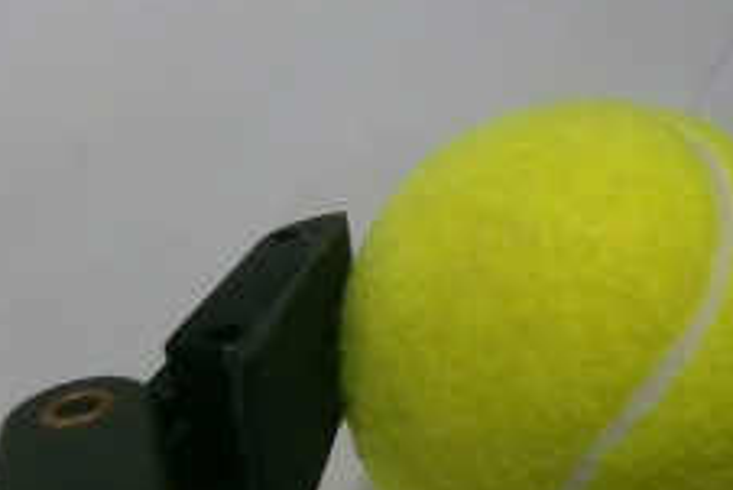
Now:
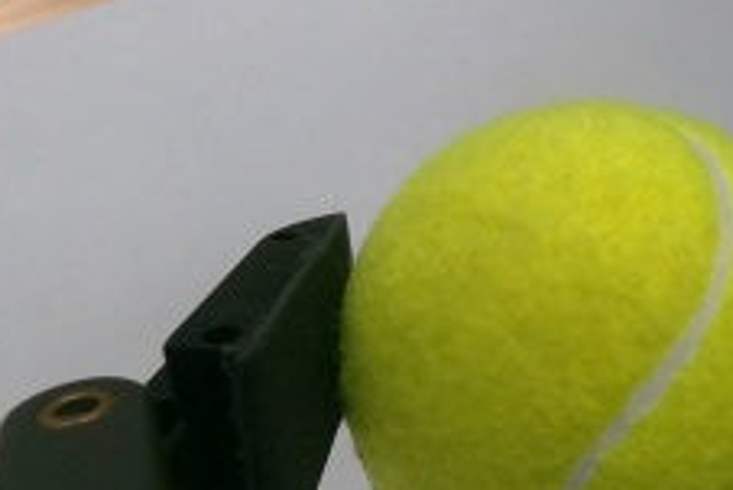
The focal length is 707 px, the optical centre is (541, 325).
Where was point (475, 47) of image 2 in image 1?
out of view
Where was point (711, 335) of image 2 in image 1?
moved
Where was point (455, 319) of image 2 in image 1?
moved
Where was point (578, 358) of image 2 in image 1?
moved
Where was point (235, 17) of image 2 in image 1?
out of view
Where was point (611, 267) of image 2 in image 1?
moved
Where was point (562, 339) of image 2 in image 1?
moved
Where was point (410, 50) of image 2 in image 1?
out of view
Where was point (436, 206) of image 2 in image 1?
moved
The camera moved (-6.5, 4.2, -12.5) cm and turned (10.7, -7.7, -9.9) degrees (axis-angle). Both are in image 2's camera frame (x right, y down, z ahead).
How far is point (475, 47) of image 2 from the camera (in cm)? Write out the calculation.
Same point in image 1: out of view, so can't triangulate
Depth by eye ≈ 34.0 cm
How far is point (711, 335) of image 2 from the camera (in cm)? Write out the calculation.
Same point in image 1: it moved, so can't triangulate
Depth by eye ≈ 7.6 cm
